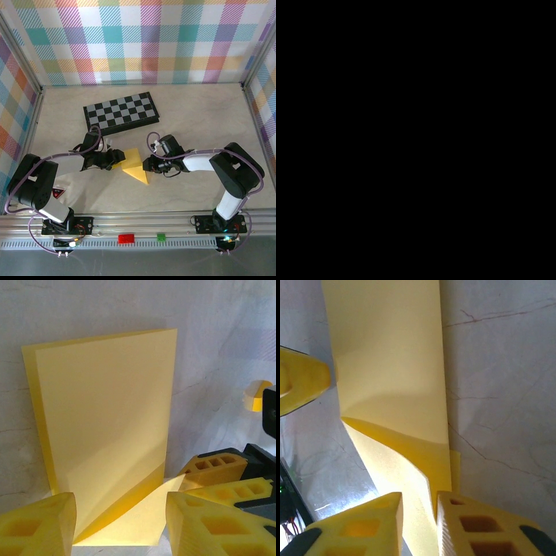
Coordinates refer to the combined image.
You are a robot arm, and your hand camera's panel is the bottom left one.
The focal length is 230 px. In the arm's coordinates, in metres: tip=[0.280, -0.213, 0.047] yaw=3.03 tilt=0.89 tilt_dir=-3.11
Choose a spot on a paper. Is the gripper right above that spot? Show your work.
Paper: at (105, 412)
Where the gripper would land: (88, 486)
Offset right in the picture ≈ 0.010 m
Offset up in the picture ≈ 0.033 m
Picture right, in the arm's axes = (cos(yaw), sin(yaw)) = (cos(3.03), sin(3.03)) = (-0.994, 0.111)
Picture up, in the arm's axes = (-sin(yaw), cos(yaw)) = (-0.111, -0.994)
Move = offset right · picture right + offset up · picture up = 0.010 · (-0.994, 0.111) + 0.033 · (-0.111, -0.994) = (-0.014, -0.032) m
Goal = tip + move = (0.280, -0.213) + (-0.014, -0.032) = (0.266, -0.245) m
Length of the move = √((-0.014)² + (-0.032)²) = 0.035 m
Lined up (within 0.02 m)? 0.035 ≥ 0.02, so no
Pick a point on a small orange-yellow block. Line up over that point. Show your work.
Small orange-yellow block: at (255, 394)
Where the gripper would land: (88, 486)
Offset right in the picture ≈ 0.414 m
Offset up in the picture ≈ -0.035 m (as if seen from straight overhead; perspective puts the point's pixel above the landing spot)
Picture right, in the arm's axes = (cos(yaw), sin(yaw)) = (cos(3.03), sin(3.03)) = (-0.994, 0.111)
Picture up, in the arm's axes = (-sin(yaw), cos(yaw)) = (-0.111, -0.994)
Move = offset right · picture right + offset up · picture up = 0.414 · (-0.994, 0.111) + (-0.035) · (-0.111, -0.994) = (-0.408, 0.081) m
Goal = tip + move = (0.280, -0.213) + (-0.408, 0.081) = (-0.128, -0.132) m
Length of the move = √((-0.408)² + 0.081²) = 0.416 m
Lined up to begin with (within 0.02 m)? 0.416 ≥ 0.02, so no
